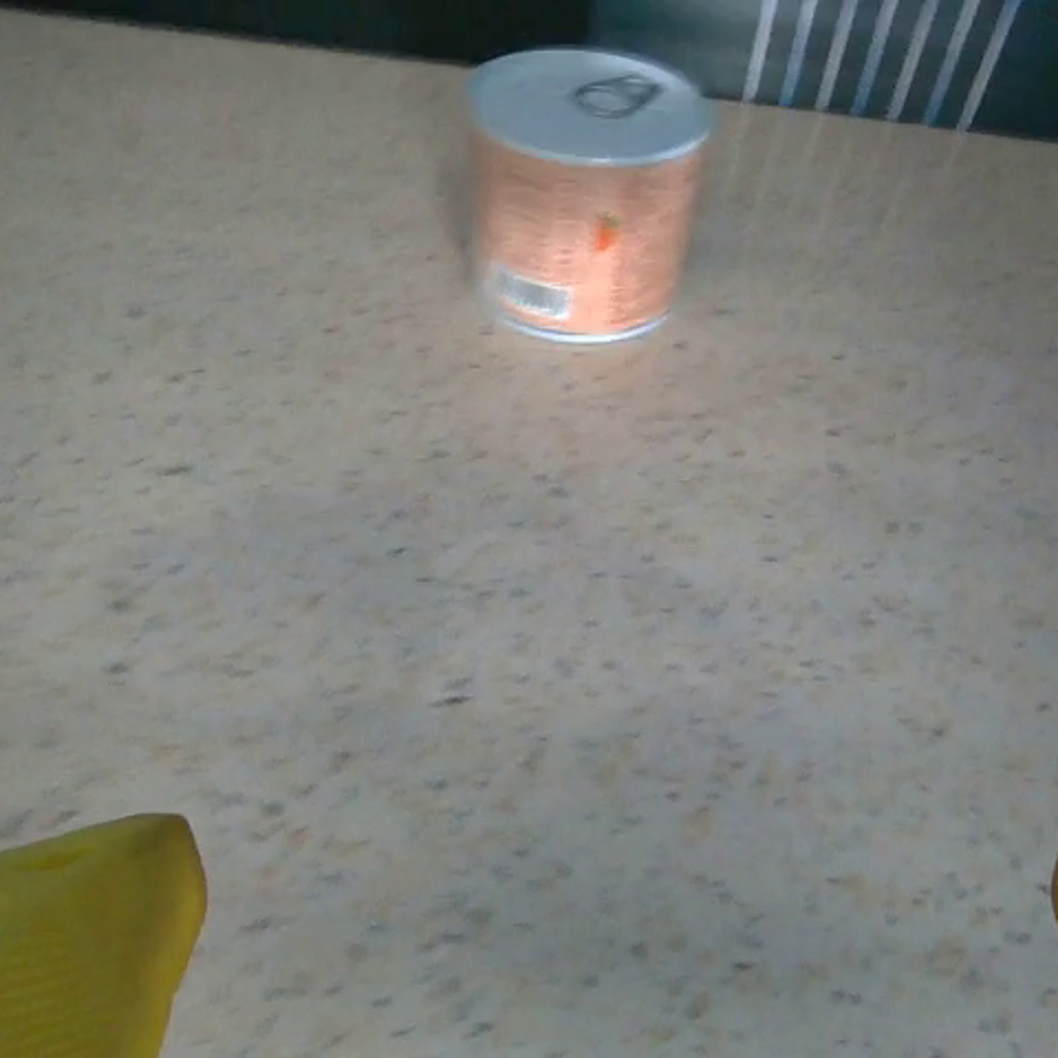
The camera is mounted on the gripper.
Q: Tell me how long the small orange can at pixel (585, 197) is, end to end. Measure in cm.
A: 9.7 cm, roughly.
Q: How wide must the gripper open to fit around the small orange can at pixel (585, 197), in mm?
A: My estimate is 68 mm.
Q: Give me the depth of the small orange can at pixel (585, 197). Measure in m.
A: 0.248 m from the camera.
